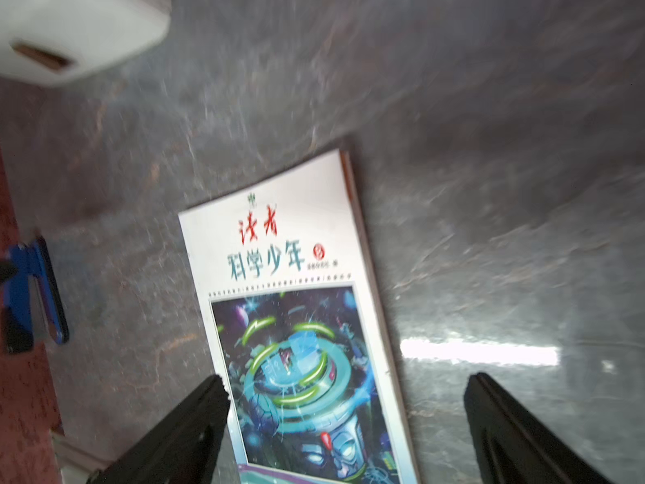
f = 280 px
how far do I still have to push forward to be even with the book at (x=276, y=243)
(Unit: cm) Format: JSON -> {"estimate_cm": 14.5}
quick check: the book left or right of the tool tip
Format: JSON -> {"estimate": "left"}
